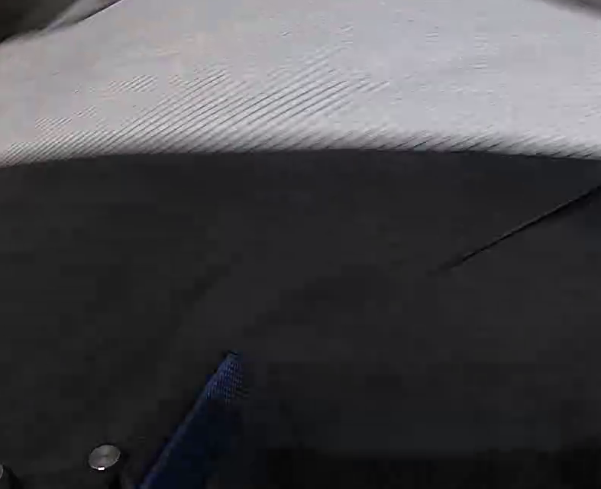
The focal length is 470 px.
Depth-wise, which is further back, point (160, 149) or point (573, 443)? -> Point (160, 149) is further.
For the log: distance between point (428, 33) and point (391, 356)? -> That's roughly 10.1 in.
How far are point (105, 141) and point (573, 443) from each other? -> It's about 12.4 in.
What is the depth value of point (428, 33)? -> I'd say 12.5 in.
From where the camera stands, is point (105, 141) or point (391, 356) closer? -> Point (391, 356), I think.
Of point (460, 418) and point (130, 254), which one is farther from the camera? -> Looks like point (130, 254).
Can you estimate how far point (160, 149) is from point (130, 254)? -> Estimated: 3.3 in.
